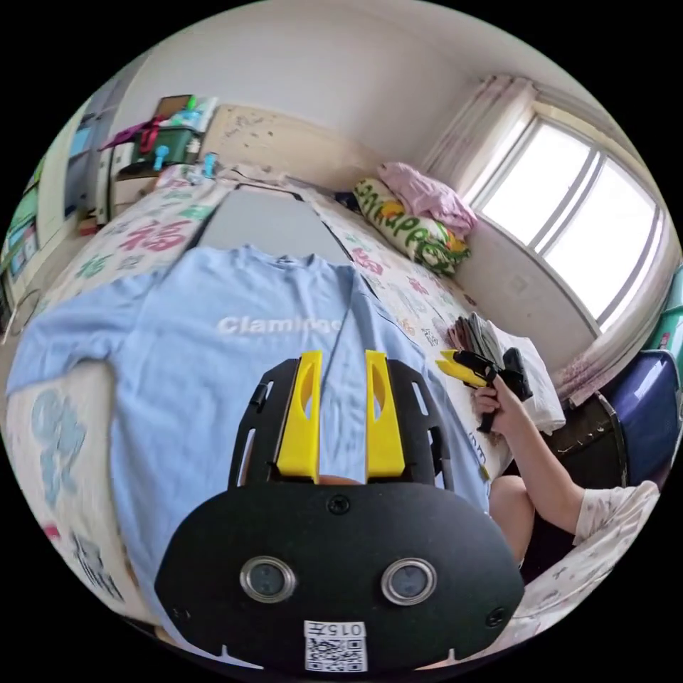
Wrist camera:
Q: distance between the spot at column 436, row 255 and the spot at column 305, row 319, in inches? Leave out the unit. 57.1
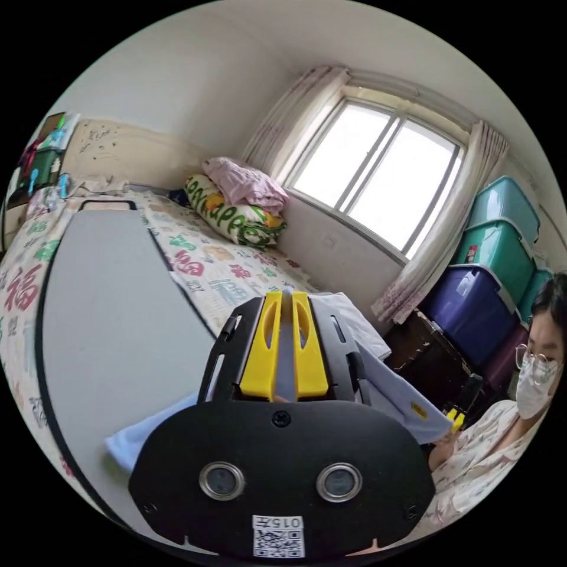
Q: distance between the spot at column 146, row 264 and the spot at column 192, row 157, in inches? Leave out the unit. 79.5
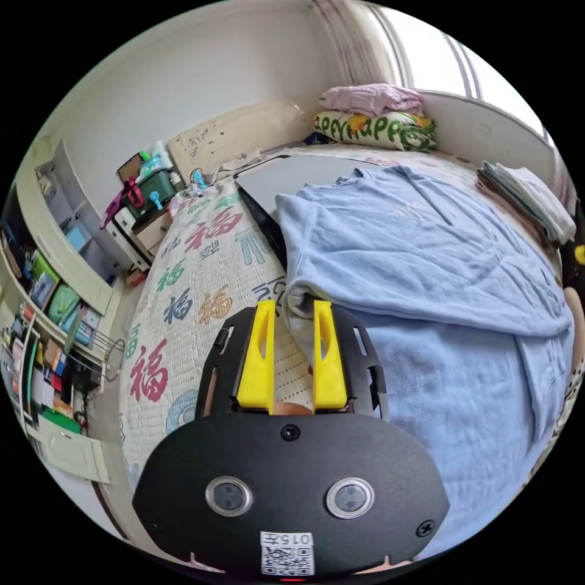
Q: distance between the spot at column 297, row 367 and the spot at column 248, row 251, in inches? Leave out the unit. 11.9
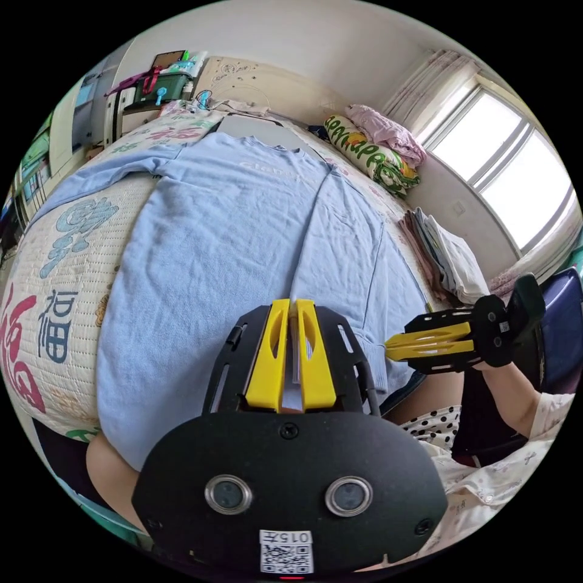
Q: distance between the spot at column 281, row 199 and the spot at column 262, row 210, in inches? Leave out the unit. 3.1
